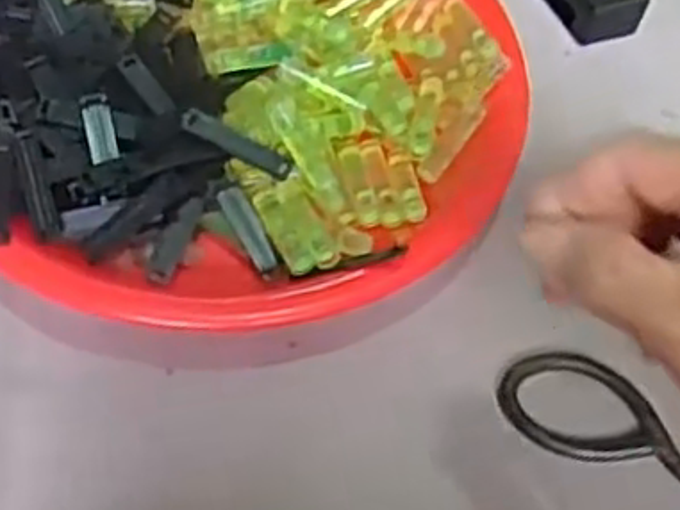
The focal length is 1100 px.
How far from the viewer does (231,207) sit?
16.92 inches

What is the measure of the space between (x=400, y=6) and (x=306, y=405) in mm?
197

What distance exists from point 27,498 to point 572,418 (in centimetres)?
19.2

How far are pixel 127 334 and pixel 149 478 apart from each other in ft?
0.184

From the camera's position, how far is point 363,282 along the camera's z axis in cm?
40.8

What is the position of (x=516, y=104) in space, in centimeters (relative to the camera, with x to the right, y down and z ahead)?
(7.2, -6.2, 46.2)

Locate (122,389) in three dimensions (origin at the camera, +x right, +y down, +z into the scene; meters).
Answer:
(-0.078, 0.049, 0.392)

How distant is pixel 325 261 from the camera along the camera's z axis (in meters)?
0.412

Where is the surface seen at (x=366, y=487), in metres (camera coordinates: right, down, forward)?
(0.008, 0.079, 0.382)

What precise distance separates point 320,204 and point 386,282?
0.046 m

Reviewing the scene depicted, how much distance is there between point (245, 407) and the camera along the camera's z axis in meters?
0.396

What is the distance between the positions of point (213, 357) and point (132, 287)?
4.0 centimetres

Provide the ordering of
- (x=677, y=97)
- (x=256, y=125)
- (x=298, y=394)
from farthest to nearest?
(x=677, y=97), (x=256, y=125), (x=298, y=394)

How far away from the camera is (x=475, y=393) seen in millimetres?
406

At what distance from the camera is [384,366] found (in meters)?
0.408

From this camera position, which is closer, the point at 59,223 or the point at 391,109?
the point at 59,223

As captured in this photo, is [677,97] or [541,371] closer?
[541,371]

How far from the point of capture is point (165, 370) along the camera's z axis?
401 millimetres

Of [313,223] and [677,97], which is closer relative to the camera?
[313,223]

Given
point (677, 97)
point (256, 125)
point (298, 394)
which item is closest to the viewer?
point (298, 394)

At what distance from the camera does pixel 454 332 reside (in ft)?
1.368

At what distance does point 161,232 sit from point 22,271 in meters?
0.054

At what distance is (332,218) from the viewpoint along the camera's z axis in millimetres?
432
